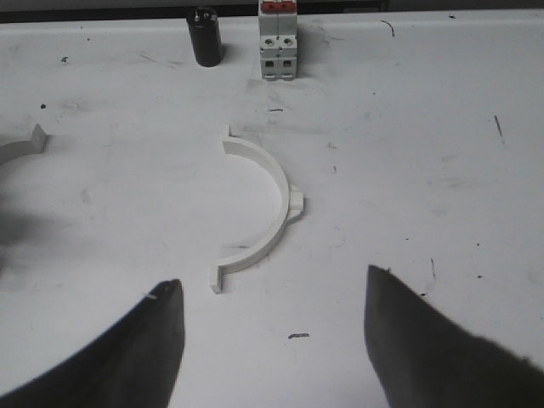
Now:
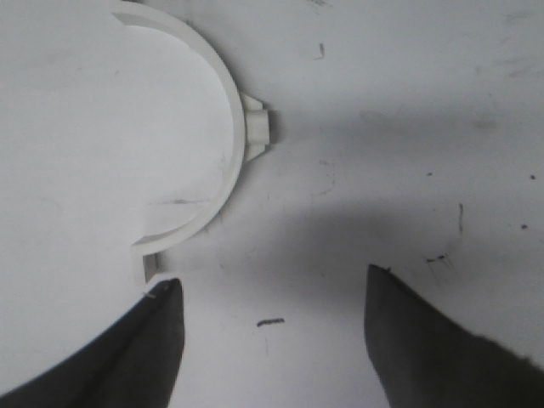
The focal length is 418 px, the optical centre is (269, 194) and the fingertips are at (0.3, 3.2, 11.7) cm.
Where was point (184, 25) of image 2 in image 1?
[261, 148]
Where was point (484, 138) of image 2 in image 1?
[440, 219]
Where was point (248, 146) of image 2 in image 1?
[290, 209]
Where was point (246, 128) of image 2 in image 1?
[289, 200]
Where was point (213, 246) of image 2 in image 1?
[261, 277]
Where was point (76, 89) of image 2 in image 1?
[191, 182]
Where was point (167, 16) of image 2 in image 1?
[252, 144]
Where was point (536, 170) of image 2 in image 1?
[480, 240]
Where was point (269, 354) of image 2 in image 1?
[296, 362]
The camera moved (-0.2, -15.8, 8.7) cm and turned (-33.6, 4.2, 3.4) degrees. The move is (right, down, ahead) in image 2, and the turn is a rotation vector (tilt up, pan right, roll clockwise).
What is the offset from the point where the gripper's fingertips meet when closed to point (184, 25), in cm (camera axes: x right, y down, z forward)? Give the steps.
Match in image 1: (261, 148)
Lens distortion: small
Without the rotation = (261, 148) rotated by (33.6, -4.2, -3.4) degrees = (210, -154)
Shift in y = -154 − 25 = -179 px
Pixels from centre = -154 − 194 = -348 px
Depth = (focal length × move down − pixels from centre × move ahead) / shift = (418 × (-15.8) − (-348) × 8.7) / (-179) = (-6604.4 − (-3027.6)) / (-179) = -3576.8 / (-179) = 20.0 cm
Right of the camera = (x − centre x) × depth / focal length = (184 − 269) × 20.0 / 418 = -4.1 cm
Down from the camera = (y − centre y) × depth / focal length = (25 − 194) × 20.0 / 418 = -8.1 cm
Offset = (right, down, depth) − fingertips = (-4.1, -8.1, 20.0) − (0.3, 3.2, 11.7) = (-4.4, -11.3, 8.3) cm
If I closed now, would that point be between the fingertips? no
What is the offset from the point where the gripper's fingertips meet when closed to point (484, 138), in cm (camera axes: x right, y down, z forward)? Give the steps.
Match in image 1: (440, 219)
Lens distortion: small
Without the rotation = (440, 219) rotated by (33.6, -4.2, -3.4) degrees = (422, -57)
Shift in y = -57 − 138 = -195 px
Pixels from centre = -57 − 194 = -251 px
Depth = (focal length × move down − pixels from centre × move ahead) / shift = (418 × (-15.8) − (-251) × 8.7) / (-195) = (-6604.4 − (-2183.7)) / (-195) = -4420.7 / (-195) = 22.7 cm
Right of the camera = (x − centre x) × depth / focal length = (484 − 269) × 22.7 / 418 = 11.7 cm
Down from the camera = (y − centre y) × depth / focal length = (138 − 194) × 22.7 / 418 = -3.0 cm
Offset = (right, down, depth) − fingertips = (11.7, -3.0, 22.7) − (0.3, 3.2, 11.7) = (11.4, -6.2, 11.0) cm
If I closed now, would that point be between the fingertips? no
